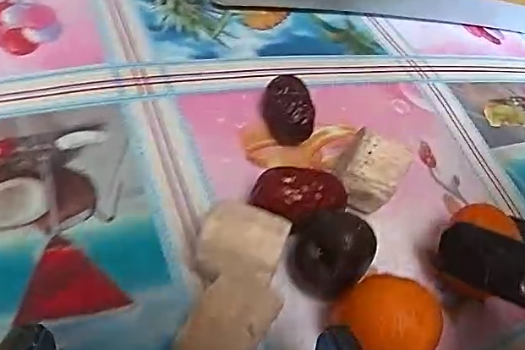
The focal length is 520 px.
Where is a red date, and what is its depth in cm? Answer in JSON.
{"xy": [294, 194], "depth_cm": 15.9}
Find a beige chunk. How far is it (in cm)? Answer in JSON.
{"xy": [237, 308], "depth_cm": 12.6}
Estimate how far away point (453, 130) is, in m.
0.221
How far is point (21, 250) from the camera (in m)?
0.153
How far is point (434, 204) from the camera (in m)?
0.191
